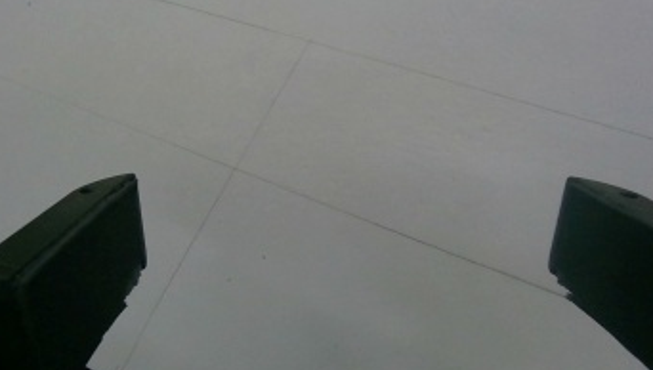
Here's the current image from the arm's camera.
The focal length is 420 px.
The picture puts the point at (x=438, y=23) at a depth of 24.8 cm.
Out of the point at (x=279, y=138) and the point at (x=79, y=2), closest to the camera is the point at (x=279, y=138).
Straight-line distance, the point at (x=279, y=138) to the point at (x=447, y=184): 8.9 cm.
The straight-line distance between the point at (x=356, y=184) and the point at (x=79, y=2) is 23.2 cm.
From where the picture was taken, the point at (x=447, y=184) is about 20.6 cm away.
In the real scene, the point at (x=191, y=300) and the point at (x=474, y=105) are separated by 17.3 cm, point to point.
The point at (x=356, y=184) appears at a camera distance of 20.8 cm.
